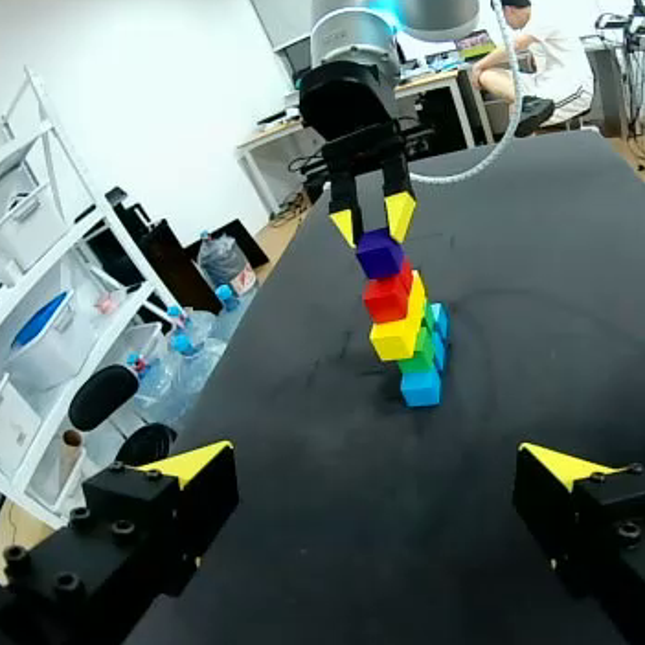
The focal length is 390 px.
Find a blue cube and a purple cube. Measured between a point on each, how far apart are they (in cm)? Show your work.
Blue cube: at (418, 386), depth ≈ 35.2 cm
Purple cube: at (381, 254), depth ≈ 31.5 cm
Gap in the image plane ≈ 12.2 cm
Depth gap = 35.2 - 31.5 = 3.7 cm
Total distance = √(gap in the image plane² + depth gap²) = √(12.2² + 3.7²) = 12.7 cm
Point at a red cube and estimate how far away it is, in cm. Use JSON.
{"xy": [384, 298], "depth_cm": 32.6}
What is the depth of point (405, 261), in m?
0.354
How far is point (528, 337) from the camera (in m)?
0.382
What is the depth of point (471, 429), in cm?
32.8
